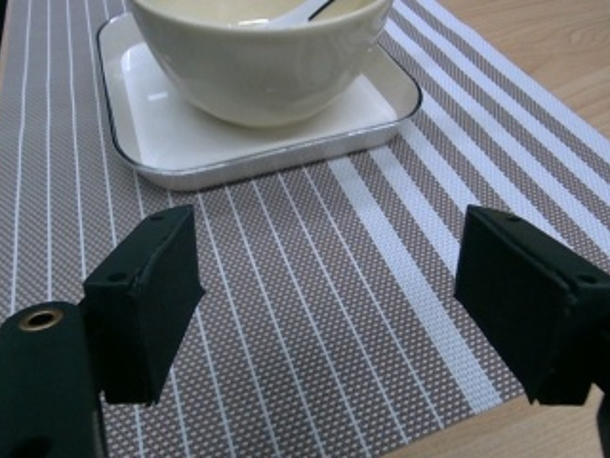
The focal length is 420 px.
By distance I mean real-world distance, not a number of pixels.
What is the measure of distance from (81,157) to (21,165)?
1.07 inches

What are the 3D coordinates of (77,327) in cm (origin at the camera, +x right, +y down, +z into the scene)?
(-3.6, 1.6, 6.5)

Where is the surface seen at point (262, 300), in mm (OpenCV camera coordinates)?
(-16, 27, 156)

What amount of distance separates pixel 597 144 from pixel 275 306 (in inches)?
7.64

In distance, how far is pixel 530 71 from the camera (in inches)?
10.38

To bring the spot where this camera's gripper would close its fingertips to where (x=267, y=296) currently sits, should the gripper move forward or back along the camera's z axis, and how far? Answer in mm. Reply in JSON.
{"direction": "forward", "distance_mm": 45}

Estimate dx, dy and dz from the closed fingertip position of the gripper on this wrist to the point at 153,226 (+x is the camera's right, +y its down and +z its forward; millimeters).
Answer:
(-41, -3, -20)

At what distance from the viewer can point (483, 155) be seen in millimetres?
212

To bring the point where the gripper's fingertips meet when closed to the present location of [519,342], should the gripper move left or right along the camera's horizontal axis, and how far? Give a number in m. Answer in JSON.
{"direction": "right", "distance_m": 0.036}

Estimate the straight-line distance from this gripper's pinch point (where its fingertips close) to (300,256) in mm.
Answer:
59

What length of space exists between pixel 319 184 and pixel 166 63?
8.4cm

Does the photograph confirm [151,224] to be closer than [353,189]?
Yes

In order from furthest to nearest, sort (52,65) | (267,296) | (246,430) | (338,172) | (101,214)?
1. (52,65)
2. (338,172)
3. (101,214)
4. (267,296)
5. (246,430)

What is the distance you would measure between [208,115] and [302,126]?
0.165 ft

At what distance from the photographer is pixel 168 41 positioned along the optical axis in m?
0.159

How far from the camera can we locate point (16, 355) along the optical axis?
59 mm

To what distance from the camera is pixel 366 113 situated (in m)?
0.225

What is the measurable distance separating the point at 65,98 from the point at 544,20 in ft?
1.091

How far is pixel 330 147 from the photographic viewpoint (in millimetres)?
195

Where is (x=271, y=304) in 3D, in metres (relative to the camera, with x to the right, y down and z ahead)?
(-0.013, 0.028, 0.155)

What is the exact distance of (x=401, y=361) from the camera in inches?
5.67

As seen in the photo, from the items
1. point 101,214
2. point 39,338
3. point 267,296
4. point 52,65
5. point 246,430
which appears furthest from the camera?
point 52,65

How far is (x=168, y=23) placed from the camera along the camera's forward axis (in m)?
0.151

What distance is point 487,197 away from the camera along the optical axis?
194 mm

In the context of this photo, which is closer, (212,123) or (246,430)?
(246,430)

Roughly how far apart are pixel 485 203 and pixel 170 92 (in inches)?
6.89
